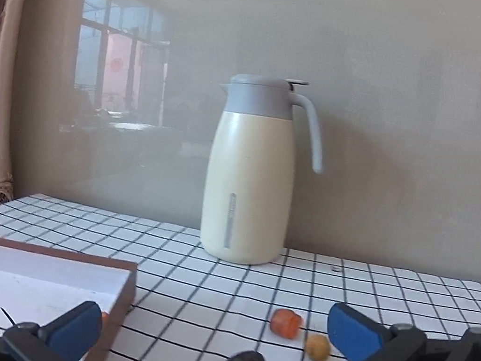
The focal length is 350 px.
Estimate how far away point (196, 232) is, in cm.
62.3
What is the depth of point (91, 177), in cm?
71.6
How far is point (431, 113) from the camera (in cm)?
49.3
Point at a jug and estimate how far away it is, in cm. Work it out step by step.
Pixel: (251, 162)
Endpoints: (248, 263), (279, 79)
Size in pixels = sqrt((279 - 248)^2 + (263 - 79)^2) = 187 px
Physical size ≈ 26.9 cm
Distance from the camera = focal length * physical size / size in pixels = 350 * 26.9 / 187 = 50.3 cm
